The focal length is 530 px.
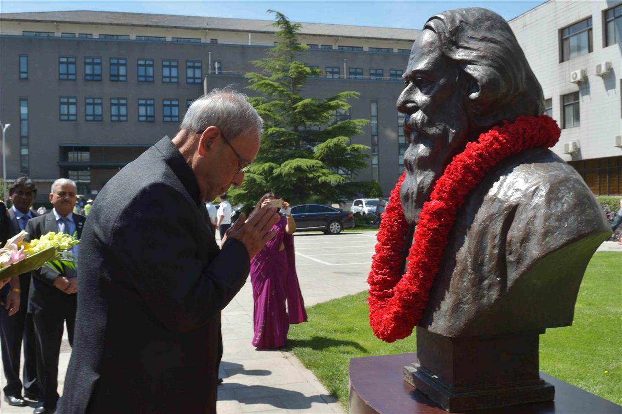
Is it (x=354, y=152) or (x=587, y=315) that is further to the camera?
(x=354, y=152)

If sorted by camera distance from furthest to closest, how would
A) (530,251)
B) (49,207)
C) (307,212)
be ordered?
(49,207) → (307,212) → (530,251)

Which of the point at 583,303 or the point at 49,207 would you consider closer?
the point at 583,303

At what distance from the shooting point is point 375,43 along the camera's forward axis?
187ft

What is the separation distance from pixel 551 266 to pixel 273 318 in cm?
439

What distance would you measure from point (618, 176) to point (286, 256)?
20982 millimetres

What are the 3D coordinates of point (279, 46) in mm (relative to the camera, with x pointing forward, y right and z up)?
(31312, -1901, 9532)

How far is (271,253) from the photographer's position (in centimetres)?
659

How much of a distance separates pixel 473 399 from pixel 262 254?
4181mm

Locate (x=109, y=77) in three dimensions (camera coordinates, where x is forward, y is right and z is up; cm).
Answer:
(4572, -1751, 1128)

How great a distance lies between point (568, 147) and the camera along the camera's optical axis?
23.8 meters

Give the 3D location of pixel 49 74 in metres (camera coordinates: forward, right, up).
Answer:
(44.91, -22.26, 11.28)

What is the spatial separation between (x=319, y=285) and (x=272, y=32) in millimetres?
48118

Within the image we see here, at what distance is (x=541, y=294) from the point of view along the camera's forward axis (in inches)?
102

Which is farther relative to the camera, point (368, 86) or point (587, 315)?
point (368, 86)

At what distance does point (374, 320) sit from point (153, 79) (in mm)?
47243

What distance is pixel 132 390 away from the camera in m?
1.74

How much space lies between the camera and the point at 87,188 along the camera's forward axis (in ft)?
160

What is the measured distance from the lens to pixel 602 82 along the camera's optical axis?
2200cm

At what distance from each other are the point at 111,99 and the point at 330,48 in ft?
76.4

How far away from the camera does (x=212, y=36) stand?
53094 millimetres

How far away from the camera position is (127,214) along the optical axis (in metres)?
1.68

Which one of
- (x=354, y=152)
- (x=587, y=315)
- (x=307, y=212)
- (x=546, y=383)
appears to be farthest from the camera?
(x=354, y=152)
